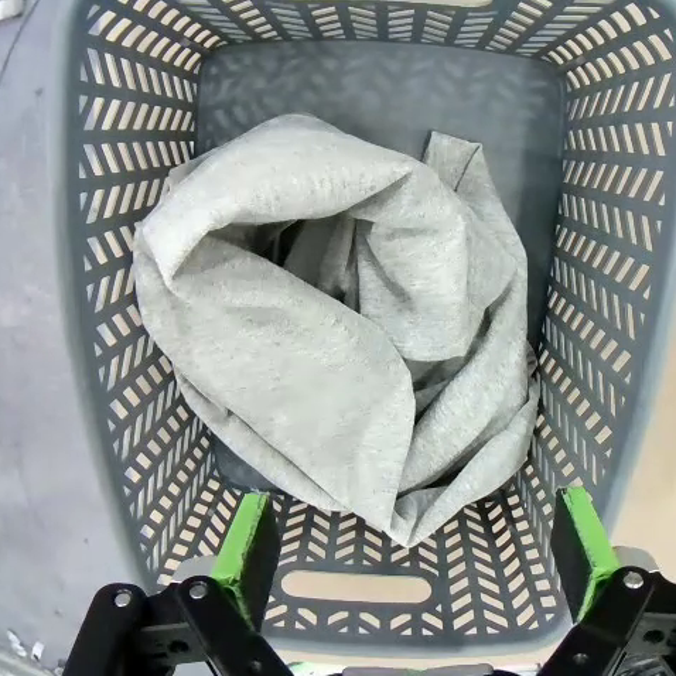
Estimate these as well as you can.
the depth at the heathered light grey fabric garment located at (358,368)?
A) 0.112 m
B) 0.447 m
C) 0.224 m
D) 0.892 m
C)
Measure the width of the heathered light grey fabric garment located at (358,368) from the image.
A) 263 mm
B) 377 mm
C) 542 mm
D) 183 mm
D)
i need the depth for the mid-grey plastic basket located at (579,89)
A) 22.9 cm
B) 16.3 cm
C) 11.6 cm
A)
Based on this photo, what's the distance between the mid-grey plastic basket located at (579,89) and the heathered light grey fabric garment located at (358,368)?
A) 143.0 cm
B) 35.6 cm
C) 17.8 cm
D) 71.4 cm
C)
